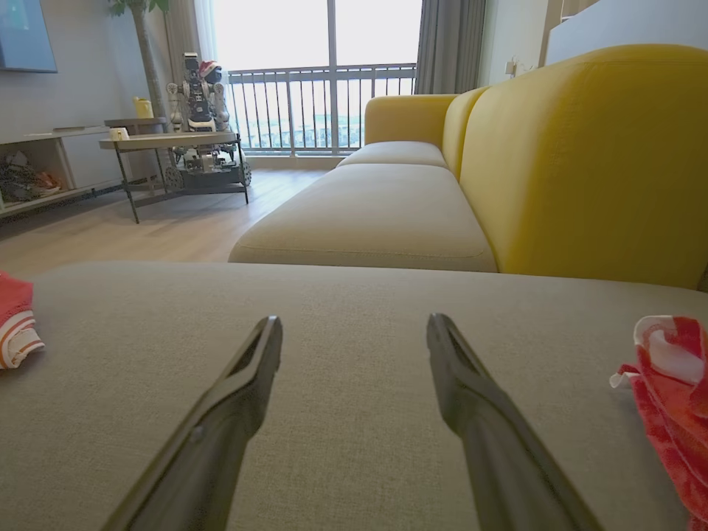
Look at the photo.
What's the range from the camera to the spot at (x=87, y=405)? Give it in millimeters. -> 272 mm.
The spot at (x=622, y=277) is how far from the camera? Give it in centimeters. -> 56.4 cm.
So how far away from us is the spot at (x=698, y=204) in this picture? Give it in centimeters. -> 50.0 cm.
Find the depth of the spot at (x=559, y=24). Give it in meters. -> 1.402 m.
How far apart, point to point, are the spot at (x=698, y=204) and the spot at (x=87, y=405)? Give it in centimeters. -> 74.6 cm.
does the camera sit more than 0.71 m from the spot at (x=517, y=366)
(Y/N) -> N.
